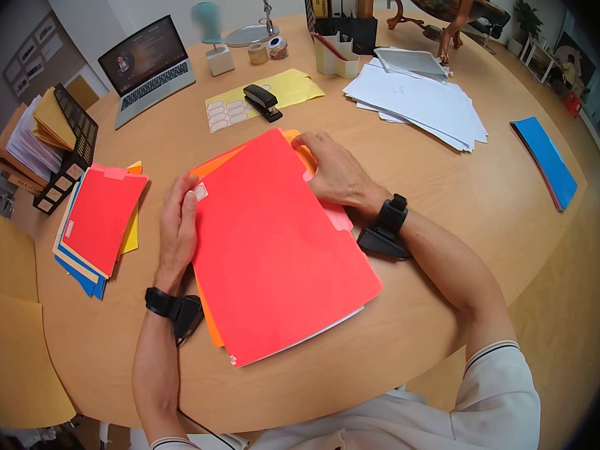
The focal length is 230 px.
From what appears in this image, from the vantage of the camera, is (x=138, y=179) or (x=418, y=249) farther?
(x=138, y=179)

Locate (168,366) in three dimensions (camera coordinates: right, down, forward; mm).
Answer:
(-193, 215, 257)

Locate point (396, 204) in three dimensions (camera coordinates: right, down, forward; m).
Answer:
(0.131, -0.028, 0.292)

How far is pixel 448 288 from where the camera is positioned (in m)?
0.277

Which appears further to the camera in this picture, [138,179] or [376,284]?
[138,179]

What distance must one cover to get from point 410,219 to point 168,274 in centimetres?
34.6

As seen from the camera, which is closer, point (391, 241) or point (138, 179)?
point (391, 241)

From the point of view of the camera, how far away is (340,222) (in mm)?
335

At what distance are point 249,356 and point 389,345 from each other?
0.196m

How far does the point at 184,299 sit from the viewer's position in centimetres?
29.4

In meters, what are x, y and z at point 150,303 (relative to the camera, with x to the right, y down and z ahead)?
(-0.212, 0.114, 0.268)

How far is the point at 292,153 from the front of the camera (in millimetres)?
341

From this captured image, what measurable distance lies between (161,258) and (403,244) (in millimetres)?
355

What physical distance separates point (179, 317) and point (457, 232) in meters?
0.473

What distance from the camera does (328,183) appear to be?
31.6cm

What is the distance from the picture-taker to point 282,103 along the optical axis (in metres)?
0.476

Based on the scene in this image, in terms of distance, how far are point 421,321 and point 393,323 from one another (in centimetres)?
4.9

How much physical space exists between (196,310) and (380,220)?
11.51 inches

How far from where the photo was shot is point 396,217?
0.290 metres

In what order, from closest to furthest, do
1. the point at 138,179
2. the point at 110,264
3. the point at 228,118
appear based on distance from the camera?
1. the point at 110,264
2. the point at 138,179
3. the point at 228,118

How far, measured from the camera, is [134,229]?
0.377 meters

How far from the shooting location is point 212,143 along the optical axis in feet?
1.445

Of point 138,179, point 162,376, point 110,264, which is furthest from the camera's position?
point 138,179
